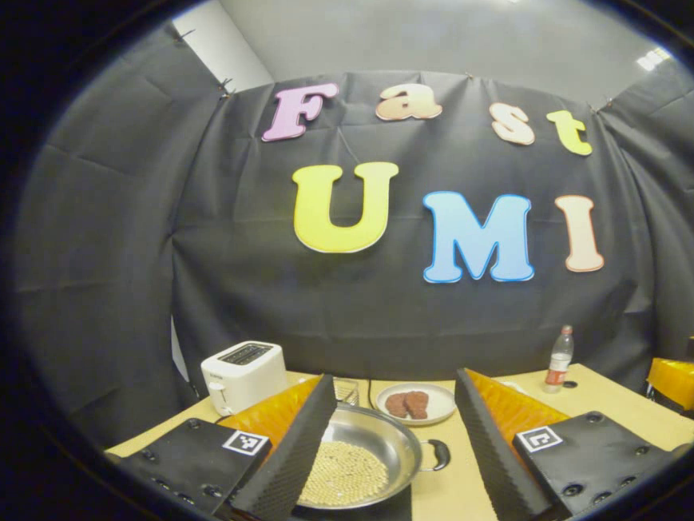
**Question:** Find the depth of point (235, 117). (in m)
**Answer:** 0.976 m

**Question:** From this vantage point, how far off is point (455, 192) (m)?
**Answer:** 0.752 m

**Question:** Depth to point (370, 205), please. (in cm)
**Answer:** 79.9 cm

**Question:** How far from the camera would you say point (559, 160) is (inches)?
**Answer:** 26.2 in

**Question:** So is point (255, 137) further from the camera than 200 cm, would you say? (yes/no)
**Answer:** no

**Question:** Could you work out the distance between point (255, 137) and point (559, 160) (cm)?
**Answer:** 125.1 cm

